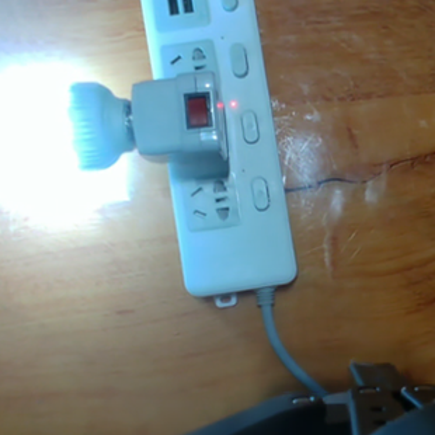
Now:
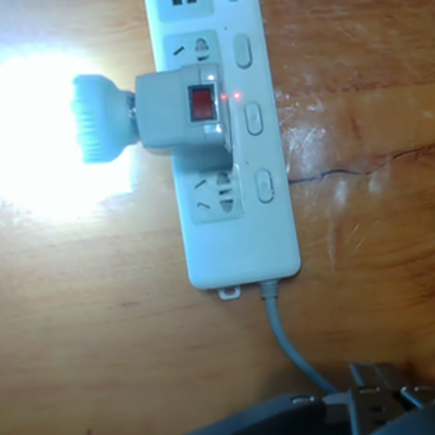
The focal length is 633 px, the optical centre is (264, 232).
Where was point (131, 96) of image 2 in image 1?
[127, 103]
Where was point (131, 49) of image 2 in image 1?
[128, 58]
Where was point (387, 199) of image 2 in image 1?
[384, 208]
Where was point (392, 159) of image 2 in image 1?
[388, 167]
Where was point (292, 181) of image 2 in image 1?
[289, 190]
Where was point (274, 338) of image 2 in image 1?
[270, 347]
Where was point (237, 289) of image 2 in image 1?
[233, 297]
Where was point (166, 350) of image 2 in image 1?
[161, 358]
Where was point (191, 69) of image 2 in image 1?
[187, 77]
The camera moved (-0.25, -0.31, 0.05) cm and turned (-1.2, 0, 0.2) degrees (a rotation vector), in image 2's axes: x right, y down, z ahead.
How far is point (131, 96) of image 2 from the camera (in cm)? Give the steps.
In image 1: (127, 103)
Lens distortion: small
With the camera's turn undone = (127, 103) rotated by (1.2, 0, -0.2) degrees = (126, 90)
Shift in y = 90 - 96 = -6 px, too small to triangulate
Depth by eye ≈ 35.1 cm
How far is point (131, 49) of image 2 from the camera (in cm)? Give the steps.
In image 1: (128, 58)
Lens distortion: small
With the camera's turn undone = (128, 58) rotated by (1.2, 0, -0.2) degrees = (127, 44)
Shift in y = 44 - 49 = -5 px, too small to triangulate
Depth by eye ≈ 42.7 cm
